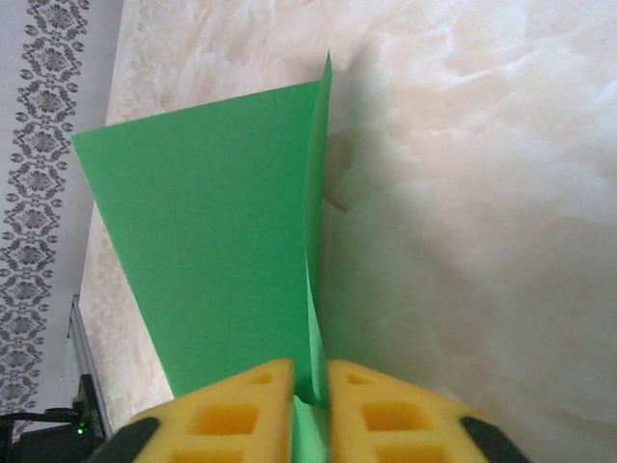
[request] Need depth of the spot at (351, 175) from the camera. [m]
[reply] 0.131 m
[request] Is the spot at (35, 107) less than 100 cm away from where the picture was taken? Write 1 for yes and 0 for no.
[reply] 1
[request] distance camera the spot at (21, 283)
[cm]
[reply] 59.0 cm
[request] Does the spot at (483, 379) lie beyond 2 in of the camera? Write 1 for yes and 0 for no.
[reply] 1
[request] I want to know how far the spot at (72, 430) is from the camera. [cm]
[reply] 38.3 cm
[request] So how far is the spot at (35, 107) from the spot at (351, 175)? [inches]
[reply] 23.8 in
